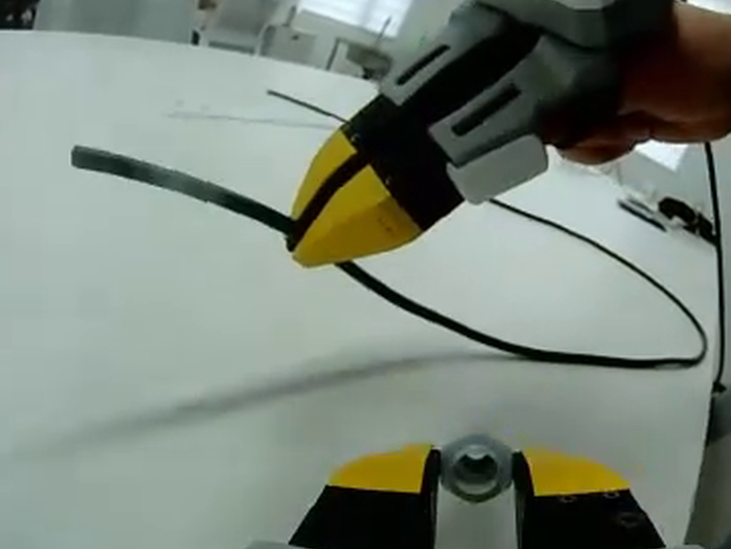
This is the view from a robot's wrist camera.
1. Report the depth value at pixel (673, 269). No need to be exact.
About 641 mm
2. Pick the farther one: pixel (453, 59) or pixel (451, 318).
Pixel (451, 318)
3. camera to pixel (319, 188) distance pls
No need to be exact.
About 164 mm
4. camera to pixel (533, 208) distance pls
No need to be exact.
About 616 mm
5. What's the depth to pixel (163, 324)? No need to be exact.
About 190 mm
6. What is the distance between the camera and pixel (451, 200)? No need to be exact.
About 146 mm
